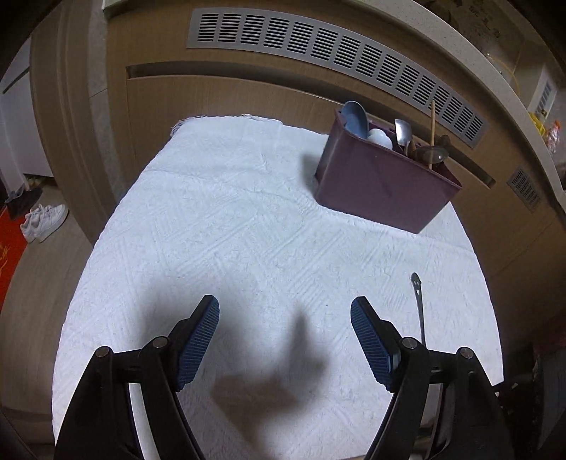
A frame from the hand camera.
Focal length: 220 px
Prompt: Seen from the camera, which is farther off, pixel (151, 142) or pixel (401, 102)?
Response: pixel (151, 142)

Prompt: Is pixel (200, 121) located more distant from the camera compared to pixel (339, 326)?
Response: yes

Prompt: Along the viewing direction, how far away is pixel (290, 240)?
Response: 8.7 inches

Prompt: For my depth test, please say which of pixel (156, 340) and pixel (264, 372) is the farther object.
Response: pixel (264, 372)

